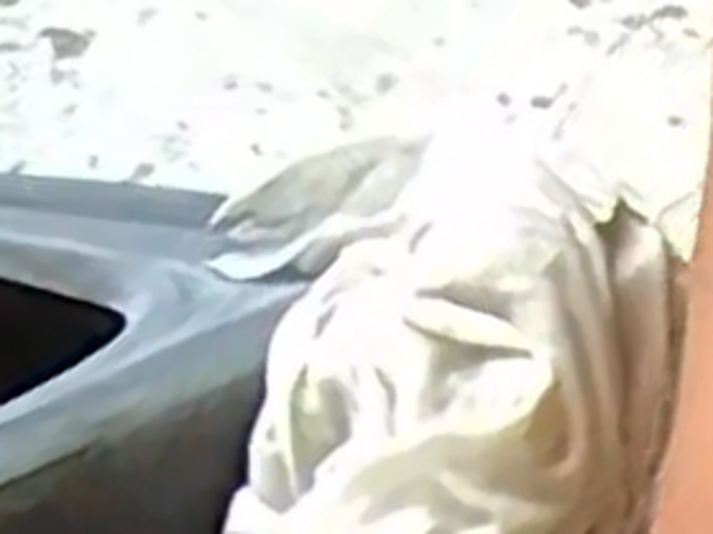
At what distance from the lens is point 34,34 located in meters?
1.68

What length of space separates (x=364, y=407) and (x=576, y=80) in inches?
50.44

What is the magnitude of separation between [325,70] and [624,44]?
266mm

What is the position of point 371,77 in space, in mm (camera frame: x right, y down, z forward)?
(15, -166, 1638)

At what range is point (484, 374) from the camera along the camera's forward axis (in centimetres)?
32.8

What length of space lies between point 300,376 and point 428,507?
5.0 cm

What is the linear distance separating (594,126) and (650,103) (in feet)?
0.18

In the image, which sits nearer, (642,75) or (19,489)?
(19,489)

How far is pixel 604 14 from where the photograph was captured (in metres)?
1.65

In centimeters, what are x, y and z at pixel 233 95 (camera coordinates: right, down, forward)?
(-10.4, -14.7, 161.5)

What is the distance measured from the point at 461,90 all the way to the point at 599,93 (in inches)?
4.74

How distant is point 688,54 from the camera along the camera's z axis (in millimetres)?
1634

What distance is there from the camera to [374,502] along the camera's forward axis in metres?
0.32

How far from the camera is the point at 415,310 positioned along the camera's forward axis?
0.33 m

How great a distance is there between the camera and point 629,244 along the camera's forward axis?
350 mm

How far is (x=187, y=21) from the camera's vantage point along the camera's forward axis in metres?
1.70

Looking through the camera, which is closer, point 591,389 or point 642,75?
point 591,389

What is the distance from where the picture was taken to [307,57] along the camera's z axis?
1.65 m

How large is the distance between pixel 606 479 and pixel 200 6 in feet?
4.67

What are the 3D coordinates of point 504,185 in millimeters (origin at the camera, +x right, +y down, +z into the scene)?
(123, -68, 1519)
